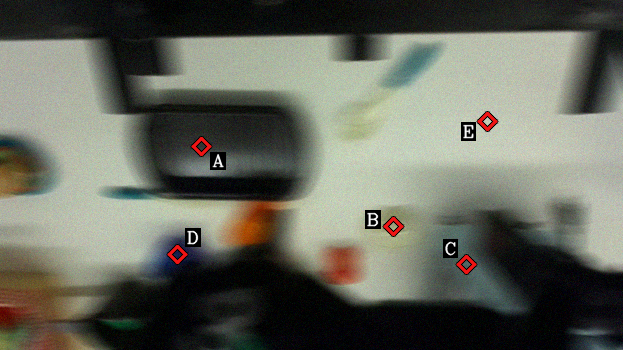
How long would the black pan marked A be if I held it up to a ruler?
Roughly 10.2 in.
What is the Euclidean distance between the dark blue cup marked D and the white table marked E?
Roughly 21.0 in.
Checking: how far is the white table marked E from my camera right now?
Roughly 20.8 in.
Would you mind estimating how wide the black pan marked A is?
Roughly 5.8 in.
